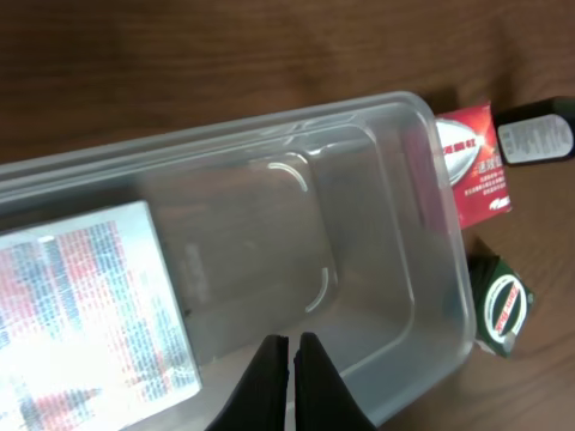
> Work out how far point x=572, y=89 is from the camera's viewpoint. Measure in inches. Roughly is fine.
The camera is 16 in from point x=572, y=89.
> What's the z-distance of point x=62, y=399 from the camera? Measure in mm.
168 mm from the camera.
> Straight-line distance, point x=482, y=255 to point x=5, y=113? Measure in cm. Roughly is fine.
About 36 cm.
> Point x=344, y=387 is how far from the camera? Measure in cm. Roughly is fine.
The depth is 7 cm.
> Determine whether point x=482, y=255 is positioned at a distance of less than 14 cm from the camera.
nope
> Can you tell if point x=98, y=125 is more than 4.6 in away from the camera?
yep
